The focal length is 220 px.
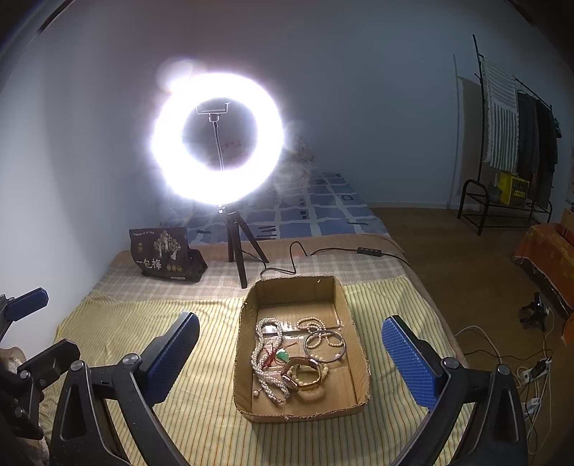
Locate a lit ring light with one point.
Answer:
[215,140]

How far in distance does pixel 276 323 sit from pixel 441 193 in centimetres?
206.5

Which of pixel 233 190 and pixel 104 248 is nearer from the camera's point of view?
pixel 233 190

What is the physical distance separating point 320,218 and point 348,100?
115.5cm

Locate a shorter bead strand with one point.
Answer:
(316, 328)

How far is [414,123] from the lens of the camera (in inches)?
54.68

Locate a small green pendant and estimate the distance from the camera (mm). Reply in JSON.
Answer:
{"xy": [283, 356], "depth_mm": 341}

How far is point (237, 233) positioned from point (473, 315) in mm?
1027

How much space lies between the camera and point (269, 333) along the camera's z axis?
0.384 meters

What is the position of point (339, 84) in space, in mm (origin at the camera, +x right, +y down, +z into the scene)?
(377, -1240, 1284)

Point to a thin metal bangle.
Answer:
[343, 350]

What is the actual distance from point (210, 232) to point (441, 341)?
811mm

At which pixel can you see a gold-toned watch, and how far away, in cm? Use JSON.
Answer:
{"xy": [303, 375], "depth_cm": 30.7}

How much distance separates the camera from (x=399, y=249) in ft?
2.059

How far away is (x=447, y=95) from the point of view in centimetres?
118.3

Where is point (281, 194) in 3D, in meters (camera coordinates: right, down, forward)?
(-0.039, -0.300, 1.181)

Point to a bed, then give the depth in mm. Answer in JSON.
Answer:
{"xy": [151, 323], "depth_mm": 413}

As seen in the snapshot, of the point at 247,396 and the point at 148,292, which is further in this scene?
the point at 148,292

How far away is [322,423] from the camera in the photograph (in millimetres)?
236

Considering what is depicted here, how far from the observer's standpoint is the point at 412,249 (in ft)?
3.979

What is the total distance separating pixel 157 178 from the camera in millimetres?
935

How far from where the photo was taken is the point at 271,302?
1.473 ft

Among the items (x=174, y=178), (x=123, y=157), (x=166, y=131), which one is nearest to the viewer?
(x=166, y=131)
